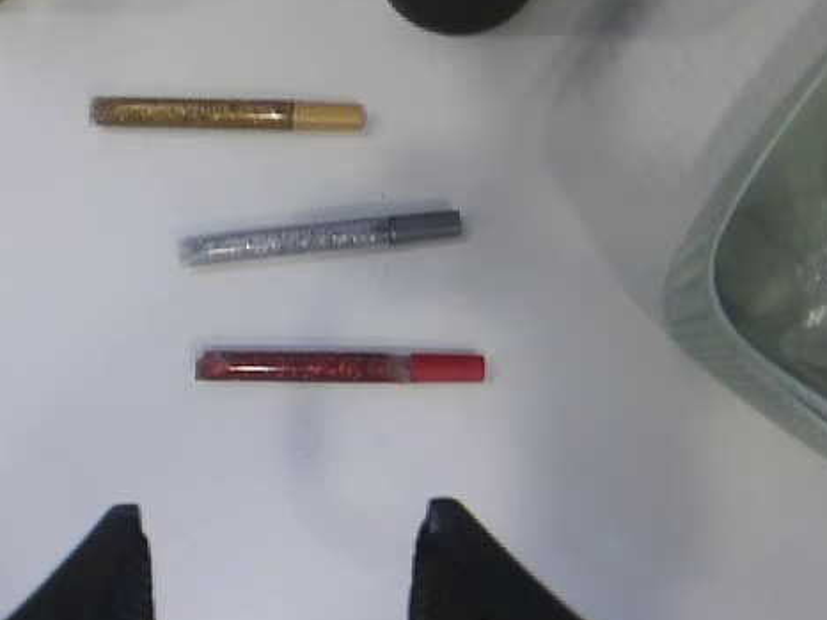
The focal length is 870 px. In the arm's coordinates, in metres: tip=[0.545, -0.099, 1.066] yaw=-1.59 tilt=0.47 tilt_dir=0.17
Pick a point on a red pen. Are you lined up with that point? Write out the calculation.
Red pen: at (339, 368)
Where the gripper would land: (325, 418)
Gap right in the picture ~ 0.008 m
Gap up in the picture ~ 0.023 m
Picture right, in the arm's axes = (cos(yaw), sin(yaw)) = (cos(-1.59), sin(-1.59)) = (-0.019, -1.000)
Picture up, in the arm's axes = (-sin(yaw), cos(yaw)) = (1.000, -0.019)
Move = gap right * picture right + gap up * picture up = 0.008 * (-0.019, -1.000) + 0.023 * (1.000, -0.019) = (0.023, -0.008) m
Goal = tip + move = (0.545, -0.099) + (0.023, -0.008) = (0.568, -0.107) m
Distance to move = sqrt(0.023**2 + (-0.008)**2) = 0.024 m
Lined up (within 0.02 m)? 0.024 >= 0.02, so no
